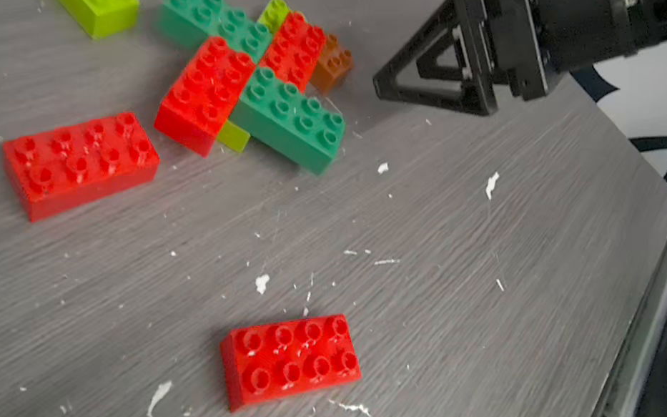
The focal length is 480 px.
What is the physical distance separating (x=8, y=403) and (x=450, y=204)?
0.309 m

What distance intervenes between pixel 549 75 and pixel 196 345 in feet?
0.771

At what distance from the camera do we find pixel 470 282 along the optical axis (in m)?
0.350

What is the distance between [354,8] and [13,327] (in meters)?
0.383

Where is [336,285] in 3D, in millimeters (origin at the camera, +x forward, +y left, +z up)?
(289, -1, -42)

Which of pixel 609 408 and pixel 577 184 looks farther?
pixel 577 184

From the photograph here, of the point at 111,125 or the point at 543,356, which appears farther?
the point at 543,356

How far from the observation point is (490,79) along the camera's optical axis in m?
0.286

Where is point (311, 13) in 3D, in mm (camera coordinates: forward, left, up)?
(420, 21, 161)

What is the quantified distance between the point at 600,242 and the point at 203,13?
0.400 m

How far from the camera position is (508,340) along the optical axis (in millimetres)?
340

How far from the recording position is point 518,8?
271 millimetres

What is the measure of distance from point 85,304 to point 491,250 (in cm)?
28.9

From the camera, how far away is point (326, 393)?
0.251 meters

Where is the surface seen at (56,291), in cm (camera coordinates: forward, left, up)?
(20.6, 12.5, -3.5)

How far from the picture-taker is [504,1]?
0.272m

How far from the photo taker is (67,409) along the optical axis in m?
0.187

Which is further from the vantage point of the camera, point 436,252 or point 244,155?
point 436,252

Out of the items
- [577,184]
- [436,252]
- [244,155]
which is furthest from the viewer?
[577,184]

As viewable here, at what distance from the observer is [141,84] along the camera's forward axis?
0.939ft

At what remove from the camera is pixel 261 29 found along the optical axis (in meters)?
0.303

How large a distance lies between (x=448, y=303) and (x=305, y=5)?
266mm

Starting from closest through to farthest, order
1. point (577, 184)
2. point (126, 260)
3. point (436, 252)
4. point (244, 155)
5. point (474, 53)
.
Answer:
point (126, 260), point (474, 53), point (244, 155), point (436, 252), point (577, 184)
